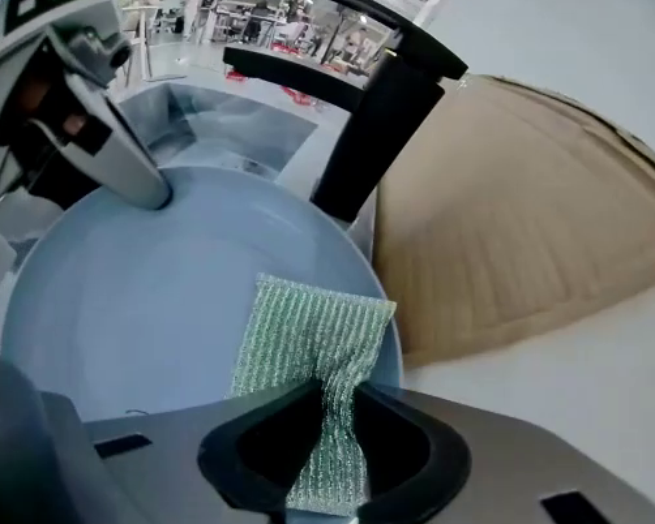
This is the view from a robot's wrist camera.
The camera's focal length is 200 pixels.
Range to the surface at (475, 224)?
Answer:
10.6 cm
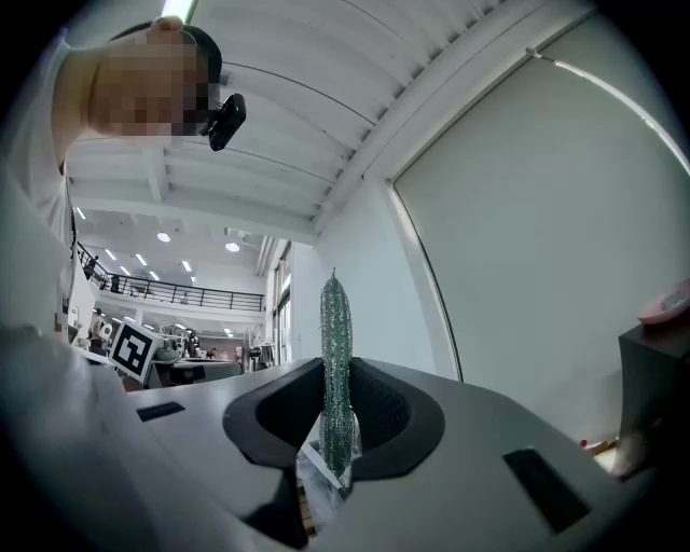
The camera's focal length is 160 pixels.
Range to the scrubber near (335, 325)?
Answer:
10.5 cm
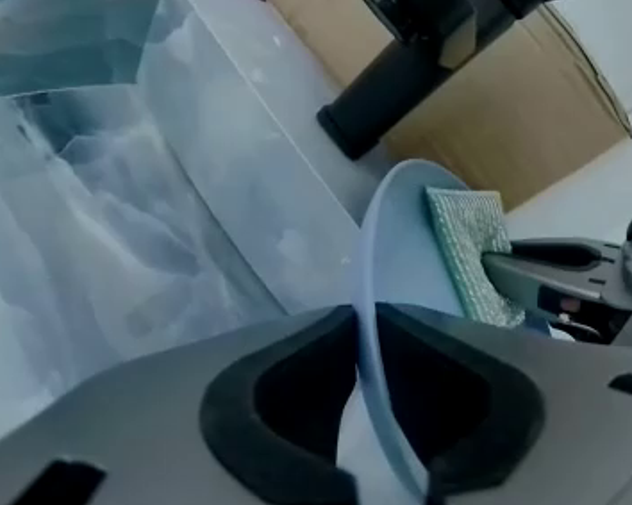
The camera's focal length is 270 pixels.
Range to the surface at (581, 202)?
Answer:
19.1 cm
